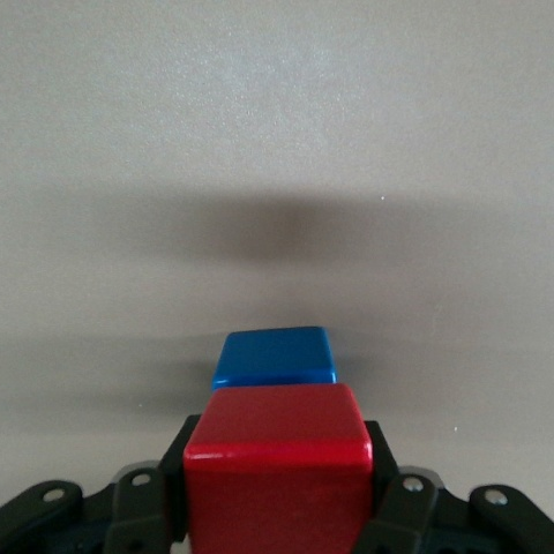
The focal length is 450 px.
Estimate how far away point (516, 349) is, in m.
0.233
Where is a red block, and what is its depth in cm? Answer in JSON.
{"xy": [277, 471], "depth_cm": 12.2}
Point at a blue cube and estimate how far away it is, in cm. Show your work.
Pixel: (275, 357)
Edges: (218, 361), (332, 354)
Span in pixels = √((332 − 218)² + (361 − 354)²) = 114 px
Physical span ≈ 4.8 cm
Distance from the camera = focal length × physical span ÷ span in pixels = 450 × 4.8 ÷ 114 = 18.9 cm
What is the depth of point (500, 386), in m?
0.239
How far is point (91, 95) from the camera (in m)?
0.188
